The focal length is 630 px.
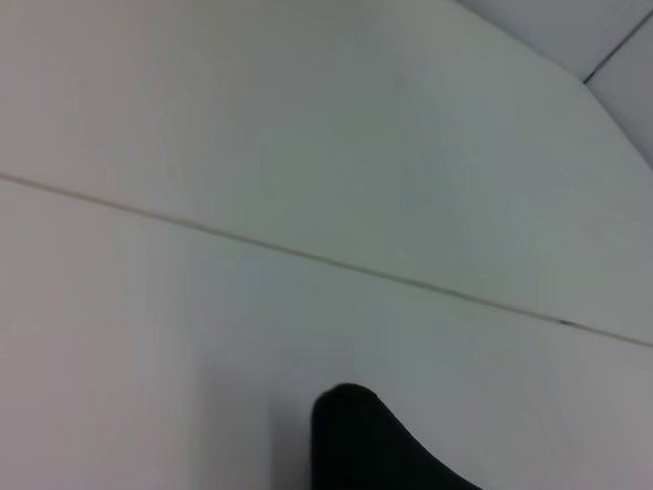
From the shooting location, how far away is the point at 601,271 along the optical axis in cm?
52.5

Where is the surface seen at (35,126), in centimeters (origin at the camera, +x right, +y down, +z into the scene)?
(-12.4, -5.0, 27.3)

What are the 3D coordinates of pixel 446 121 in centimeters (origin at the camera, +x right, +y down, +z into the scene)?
(10.3, -10.6, 55.0)

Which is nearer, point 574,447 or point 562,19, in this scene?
point 574,447

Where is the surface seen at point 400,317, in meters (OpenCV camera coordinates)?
(0.039, 0.038, 0.332)

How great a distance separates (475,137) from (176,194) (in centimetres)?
34.4

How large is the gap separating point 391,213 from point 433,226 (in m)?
0.04

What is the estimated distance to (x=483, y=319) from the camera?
1.234 ft

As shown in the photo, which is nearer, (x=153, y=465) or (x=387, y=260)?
(x=153, y=465)

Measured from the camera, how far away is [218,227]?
29.8cm

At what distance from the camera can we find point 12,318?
0.691ft

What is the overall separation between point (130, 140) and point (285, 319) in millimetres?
113

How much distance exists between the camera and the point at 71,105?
11.59 inches

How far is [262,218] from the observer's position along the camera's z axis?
320 millimetres

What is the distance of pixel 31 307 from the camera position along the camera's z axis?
8.53 inches

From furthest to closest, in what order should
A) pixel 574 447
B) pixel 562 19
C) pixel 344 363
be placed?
pixel 562 19, pixel 574 447, pixel 344 363

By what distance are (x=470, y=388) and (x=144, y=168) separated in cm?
19.3

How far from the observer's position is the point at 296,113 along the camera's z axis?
41.1 centimetres

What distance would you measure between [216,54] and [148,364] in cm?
23.9

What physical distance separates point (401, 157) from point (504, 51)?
1.445 feet

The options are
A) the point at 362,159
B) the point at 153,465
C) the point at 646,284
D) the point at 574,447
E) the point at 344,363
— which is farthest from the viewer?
the point at 646,284

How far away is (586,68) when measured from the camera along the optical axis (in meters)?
0.95

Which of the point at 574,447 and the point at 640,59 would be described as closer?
the point at 574,447
